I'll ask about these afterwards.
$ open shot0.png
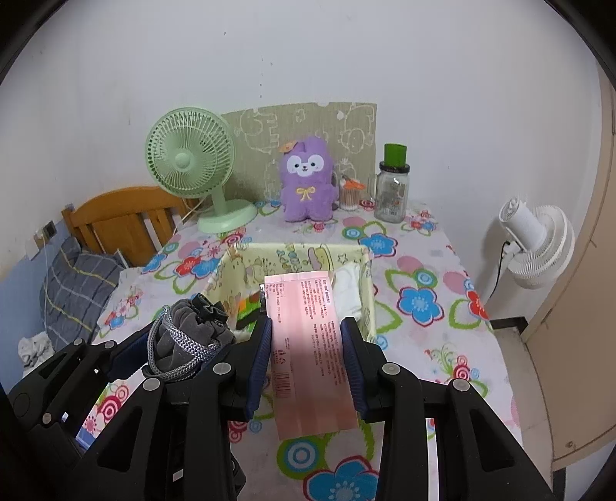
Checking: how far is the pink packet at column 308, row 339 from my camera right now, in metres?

About 0.116 m.

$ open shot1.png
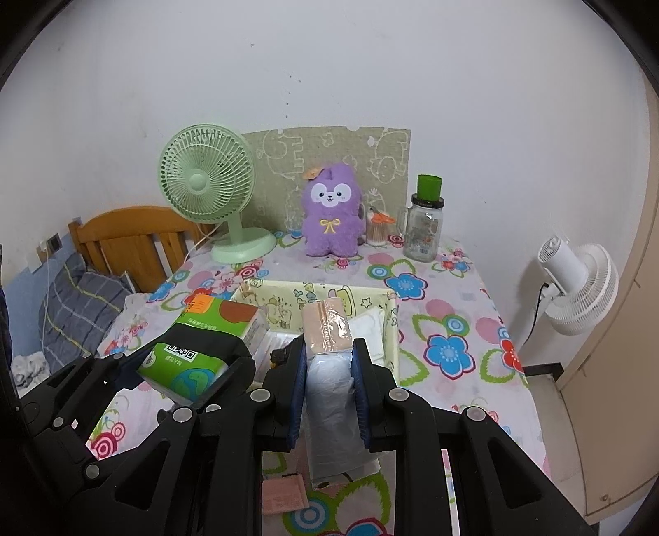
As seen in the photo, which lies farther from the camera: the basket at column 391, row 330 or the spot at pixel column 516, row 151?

The spot at pixel column 516, row 151 is further.

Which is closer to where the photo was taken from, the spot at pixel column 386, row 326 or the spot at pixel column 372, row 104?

The spot at pixel column 386, row 326, by the look of it.

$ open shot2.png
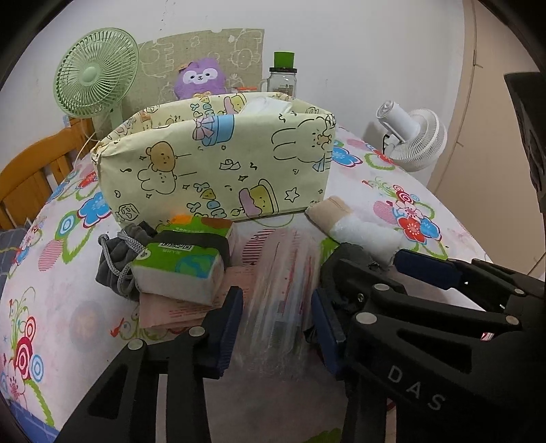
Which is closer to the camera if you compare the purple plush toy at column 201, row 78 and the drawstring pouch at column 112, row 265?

Pretty sure it's the drawstring pouch.

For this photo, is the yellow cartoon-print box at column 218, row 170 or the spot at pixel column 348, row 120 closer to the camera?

The yellow cartoon-print box at column 218, row 170, by the look of it.

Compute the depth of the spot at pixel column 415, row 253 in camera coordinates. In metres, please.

That's 0.129 m.

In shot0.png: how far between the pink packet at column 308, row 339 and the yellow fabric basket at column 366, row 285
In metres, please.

Best guess: 0.153 m.

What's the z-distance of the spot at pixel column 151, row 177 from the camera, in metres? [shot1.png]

I'd say 0.634 m.

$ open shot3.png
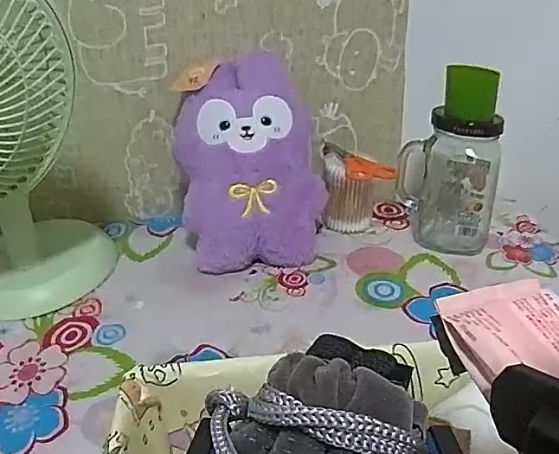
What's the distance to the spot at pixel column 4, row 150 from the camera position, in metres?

The camera is 0.354 m from the spot at pixel column 4, row 150.

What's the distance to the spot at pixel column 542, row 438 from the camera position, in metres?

0.085 m or so.

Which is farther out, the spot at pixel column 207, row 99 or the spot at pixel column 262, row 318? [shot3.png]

The more distant is the spot at pixel column 207, row 99.

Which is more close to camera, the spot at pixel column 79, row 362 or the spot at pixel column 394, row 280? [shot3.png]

It's the spot at pixel column 79, row 362.

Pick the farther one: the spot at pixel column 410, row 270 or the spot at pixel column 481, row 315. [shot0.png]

My answer is the spot at pixel column 410, row 270.

